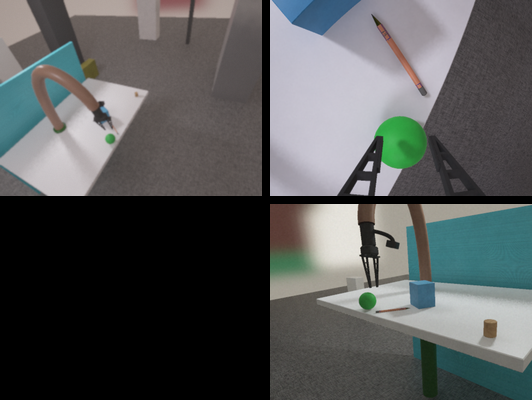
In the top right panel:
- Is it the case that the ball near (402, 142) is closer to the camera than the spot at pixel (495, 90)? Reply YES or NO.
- YES
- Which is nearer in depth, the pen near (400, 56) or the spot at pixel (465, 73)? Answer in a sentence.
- Weighing the pen near (400, 56) against the spot at pixel (465, 73) for camera distance, the nearer is the pen near (400, 56).
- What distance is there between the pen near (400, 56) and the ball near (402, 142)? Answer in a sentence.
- The segment joining the pen near (400, 56) and the ball near (402, 142) has a length of 10.4 centimeters.
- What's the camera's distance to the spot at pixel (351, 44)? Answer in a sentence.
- Looking through the camera, the spot at pixel (351, 44) is about 20.0 centimeters away.
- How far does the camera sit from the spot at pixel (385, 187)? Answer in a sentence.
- The camera is separated from the spot at pixel (385, 187) by 26.2 centimeters.
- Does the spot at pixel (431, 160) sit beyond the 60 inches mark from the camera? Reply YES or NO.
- NO
